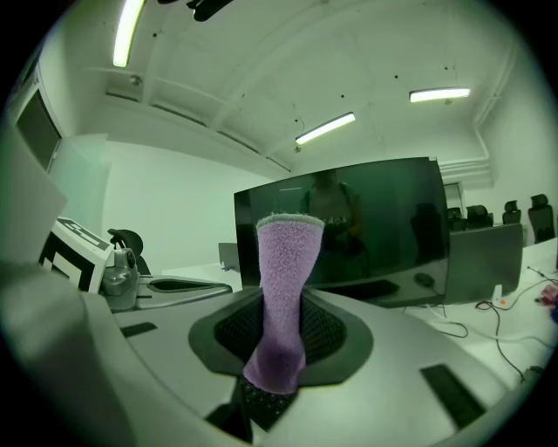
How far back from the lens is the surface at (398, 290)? 237 millimeters from the camera.
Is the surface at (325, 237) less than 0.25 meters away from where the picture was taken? No
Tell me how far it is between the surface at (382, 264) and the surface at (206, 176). Looks like 2737 millimeters.
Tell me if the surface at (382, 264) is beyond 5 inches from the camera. Yes
